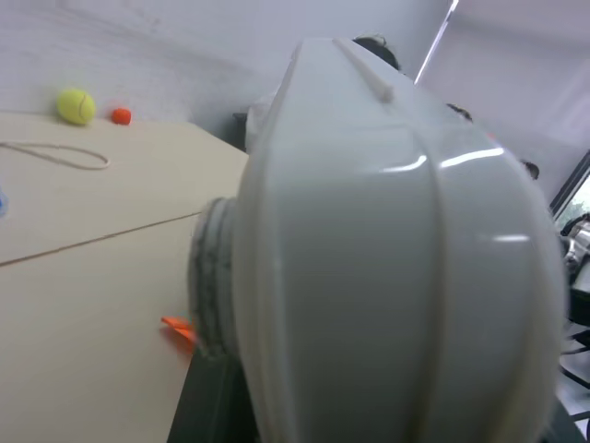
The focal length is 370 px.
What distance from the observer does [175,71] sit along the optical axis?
852 mm

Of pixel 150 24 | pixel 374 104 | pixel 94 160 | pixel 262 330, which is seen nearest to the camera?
pixel 262 330

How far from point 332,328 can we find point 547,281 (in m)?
0.028

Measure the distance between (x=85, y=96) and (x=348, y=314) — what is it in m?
0.747

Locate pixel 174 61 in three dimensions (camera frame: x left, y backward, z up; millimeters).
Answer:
(278, -833, 373)

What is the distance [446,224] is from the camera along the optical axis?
47mm

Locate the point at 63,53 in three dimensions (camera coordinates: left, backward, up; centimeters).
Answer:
(41.0, -63.4, 30.1)

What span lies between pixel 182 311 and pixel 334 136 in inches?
12.56

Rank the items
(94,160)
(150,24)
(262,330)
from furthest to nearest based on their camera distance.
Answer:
(150,24), (94,160), (262,330)

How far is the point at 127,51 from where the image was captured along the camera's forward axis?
72.8cm

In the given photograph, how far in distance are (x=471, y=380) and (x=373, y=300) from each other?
1.7cm

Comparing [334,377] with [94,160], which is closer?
[334,377]

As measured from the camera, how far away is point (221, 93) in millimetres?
1012

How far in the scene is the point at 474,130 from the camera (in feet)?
0.200

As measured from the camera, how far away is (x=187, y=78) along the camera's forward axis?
89.0cm

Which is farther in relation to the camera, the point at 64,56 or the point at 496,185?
the point at 64,56

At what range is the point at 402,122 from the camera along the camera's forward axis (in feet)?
0.212

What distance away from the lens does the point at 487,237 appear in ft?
0.153

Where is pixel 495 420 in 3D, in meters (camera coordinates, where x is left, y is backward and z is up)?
(-0.028, -0.050, -0.028)

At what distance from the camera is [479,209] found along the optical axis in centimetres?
4.8
